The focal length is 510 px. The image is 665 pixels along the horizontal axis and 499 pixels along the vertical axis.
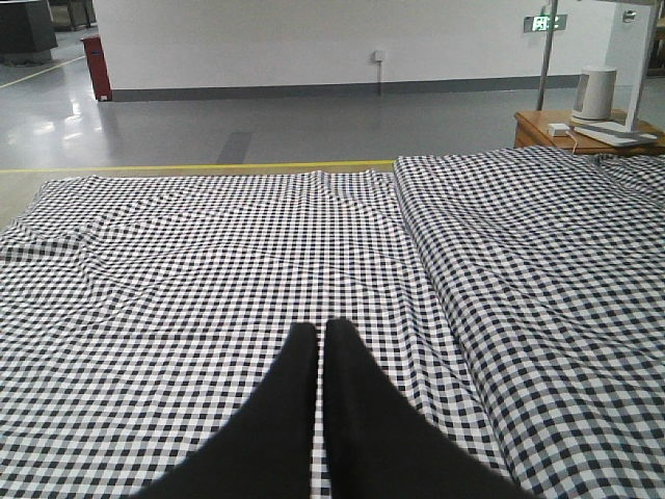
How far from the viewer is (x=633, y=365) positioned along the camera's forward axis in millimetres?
626

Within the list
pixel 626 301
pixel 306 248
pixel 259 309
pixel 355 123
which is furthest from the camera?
pixel 355 123

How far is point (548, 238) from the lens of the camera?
94.4cm

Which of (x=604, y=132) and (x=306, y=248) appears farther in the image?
(x=604, y=132)

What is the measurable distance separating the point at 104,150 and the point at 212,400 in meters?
3.229

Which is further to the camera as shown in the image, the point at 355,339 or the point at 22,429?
the point at 22,429

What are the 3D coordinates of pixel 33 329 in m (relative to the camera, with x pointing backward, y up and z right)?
(-0.884, -0.170, -0.503)

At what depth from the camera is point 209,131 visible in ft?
12.494

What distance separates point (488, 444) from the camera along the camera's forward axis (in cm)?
62.8

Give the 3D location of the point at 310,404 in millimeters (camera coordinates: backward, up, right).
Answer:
(-83, -28, -2)

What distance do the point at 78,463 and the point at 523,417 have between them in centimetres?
53.7

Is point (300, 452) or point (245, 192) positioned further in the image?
point (245, 192)

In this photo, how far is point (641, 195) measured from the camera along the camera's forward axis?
3.540 feet

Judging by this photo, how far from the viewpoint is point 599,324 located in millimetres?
717

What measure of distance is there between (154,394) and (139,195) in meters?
0.796

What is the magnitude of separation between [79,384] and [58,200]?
80.7 cm

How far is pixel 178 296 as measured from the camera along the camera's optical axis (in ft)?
3.111

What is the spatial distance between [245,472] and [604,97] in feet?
6.725

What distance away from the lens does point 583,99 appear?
5.970 ft

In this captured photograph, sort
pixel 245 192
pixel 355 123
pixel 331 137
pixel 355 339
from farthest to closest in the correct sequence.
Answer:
pixel 355 123 > pixel 331 137 > pixel 245 192 > pixel 355 339

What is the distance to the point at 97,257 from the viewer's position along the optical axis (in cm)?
109.4

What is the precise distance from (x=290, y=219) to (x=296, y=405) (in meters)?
1.146

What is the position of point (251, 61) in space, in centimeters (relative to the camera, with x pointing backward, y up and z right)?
(-460.0, 151.8, -66.0)
